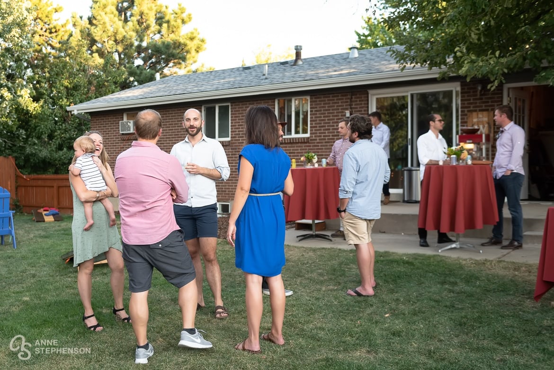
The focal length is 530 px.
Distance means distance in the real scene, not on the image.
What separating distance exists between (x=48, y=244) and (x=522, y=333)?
856 cm

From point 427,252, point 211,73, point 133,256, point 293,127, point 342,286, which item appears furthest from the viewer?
point 211,73

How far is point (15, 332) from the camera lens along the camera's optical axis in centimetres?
466

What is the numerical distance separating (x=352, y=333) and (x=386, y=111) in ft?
30.1

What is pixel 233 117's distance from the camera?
15.3 m

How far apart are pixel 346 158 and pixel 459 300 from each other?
188 cm

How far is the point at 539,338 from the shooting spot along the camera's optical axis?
4234mm

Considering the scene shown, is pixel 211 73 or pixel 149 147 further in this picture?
pixel 211 73

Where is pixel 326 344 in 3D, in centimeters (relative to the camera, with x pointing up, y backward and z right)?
(-130, -429, 40)

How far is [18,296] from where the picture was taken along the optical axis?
6.03 metres

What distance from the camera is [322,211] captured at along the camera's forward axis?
9078mm

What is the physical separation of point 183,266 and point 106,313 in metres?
1.80

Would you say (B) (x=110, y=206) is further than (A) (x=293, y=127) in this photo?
No

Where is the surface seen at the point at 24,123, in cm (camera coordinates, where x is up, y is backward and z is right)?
(250, -2142, -1026)

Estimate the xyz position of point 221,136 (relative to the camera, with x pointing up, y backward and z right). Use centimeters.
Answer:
(146, -1573, -166)

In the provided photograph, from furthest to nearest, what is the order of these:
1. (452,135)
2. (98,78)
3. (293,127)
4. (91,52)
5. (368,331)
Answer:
1. (91,52)
2. (98,78)
3. (293,127)
4. (452,135)
5. (368,331)

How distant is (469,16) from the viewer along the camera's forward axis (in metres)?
7.92

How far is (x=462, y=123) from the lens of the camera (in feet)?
37.0

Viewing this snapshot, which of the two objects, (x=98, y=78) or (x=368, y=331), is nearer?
(x=368, y=331)

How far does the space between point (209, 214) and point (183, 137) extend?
11.6 meters

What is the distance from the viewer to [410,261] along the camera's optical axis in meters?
7.24

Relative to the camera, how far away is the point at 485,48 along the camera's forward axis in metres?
8.68

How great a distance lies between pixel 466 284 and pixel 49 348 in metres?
4.36
